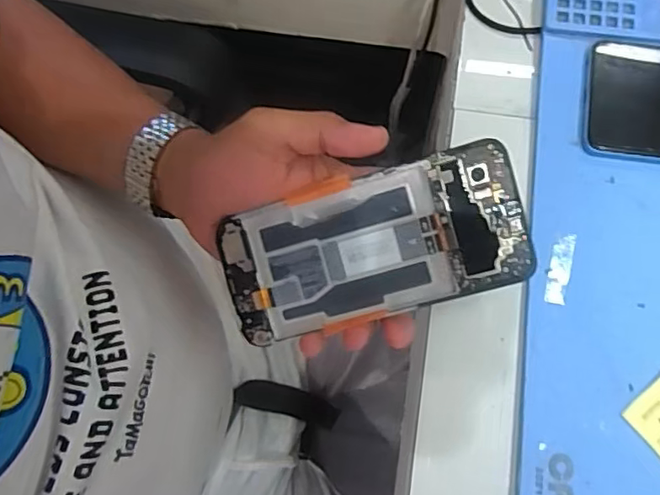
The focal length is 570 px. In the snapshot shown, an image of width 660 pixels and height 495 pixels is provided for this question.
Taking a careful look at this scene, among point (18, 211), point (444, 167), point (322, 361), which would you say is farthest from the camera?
point (322, 361)

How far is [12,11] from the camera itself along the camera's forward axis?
1.302ft

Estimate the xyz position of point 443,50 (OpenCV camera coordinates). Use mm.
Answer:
(101, -175, 497)

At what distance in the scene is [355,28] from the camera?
487 mm

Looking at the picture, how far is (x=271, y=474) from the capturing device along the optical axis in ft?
1.599

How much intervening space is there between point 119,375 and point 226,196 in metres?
0.119

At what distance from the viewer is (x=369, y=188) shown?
309 millimetres

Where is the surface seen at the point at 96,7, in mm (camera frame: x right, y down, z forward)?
(-203, -210, 514)

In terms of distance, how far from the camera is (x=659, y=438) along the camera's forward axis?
0.989 ft

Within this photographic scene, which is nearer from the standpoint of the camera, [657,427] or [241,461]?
[657,427]

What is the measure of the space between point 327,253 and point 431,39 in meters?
0.267

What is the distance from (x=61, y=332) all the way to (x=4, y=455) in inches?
2.66

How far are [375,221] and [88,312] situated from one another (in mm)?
177

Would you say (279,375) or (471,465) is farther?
(279,375)

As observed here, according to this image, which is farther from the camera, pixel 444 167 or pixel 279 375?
pixel 279 375

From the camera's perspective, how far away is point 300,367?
52.0 cm

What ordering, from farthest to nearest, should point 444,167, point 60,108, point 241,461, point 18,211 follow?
point 241,461
point 60,108
point 18,211
point 444,167

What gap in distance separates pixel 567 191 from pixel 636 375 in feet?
0.375

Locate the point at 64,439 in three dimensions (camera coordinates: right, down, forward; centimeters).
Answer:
(-14.0, 10.1, 31.2)

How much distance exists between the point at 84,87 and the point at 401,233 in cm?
22.8

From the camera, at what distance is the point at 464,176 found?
29.0cm

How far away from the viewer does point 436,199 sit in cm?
29.7

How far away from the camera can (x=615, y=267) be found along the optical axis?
327 millimetres
